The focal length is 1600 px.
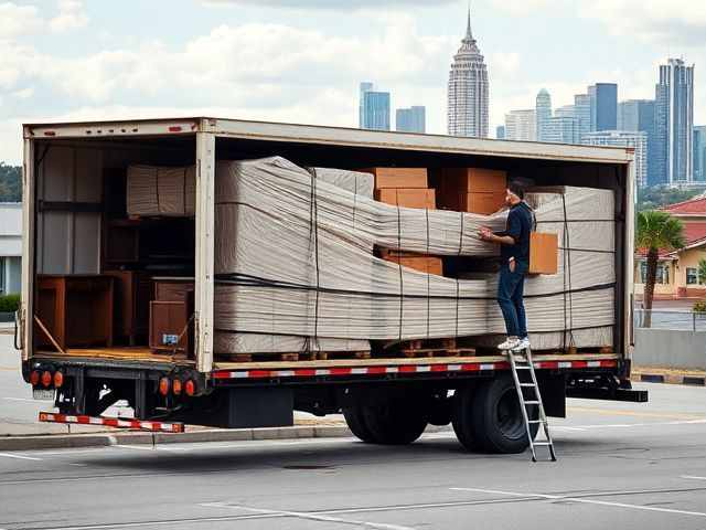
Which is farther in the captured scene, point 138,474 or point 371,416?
point 371,416

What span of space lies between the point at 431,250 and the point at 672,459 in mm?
3454

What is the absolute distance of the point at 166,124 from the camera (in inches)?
596

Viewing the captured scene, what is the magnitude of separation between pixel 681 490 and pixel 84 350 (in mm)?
6412

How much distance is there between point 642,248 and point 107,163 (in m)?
47.1

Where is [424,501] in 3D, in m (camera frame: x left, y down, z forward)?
(-0.59, 1.95, 13.17)

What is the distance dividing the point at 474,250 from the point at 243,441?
13.2 ft

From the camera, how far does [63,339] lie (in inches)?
658

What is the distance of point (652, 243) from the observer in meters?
54.1

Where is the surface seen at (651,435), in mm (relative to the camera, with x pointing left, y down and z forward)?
(-3864, 2207, 20610)

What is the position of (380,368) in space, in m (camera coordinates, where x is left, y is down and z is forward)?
(-0.28, 1.06, 16.37)

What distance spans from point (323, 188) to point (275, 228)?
2.49 ft

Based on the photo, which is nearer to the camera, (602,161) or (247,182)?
(247,182)

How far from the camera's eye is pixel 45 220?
16776 millimetres

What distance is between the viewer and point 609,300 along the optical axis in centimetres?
1900

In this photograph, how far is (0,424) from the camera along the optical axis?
2004 cm

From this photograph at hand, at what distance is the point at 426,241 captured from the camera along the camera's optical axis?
17034 mm

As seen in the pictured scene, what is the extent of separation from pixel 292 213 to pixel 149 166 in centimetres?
186

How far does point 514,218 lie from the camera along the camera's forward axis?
17310mm

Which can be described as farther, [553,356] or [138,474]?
[553,356]

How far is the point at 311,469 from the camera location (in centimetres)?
1579
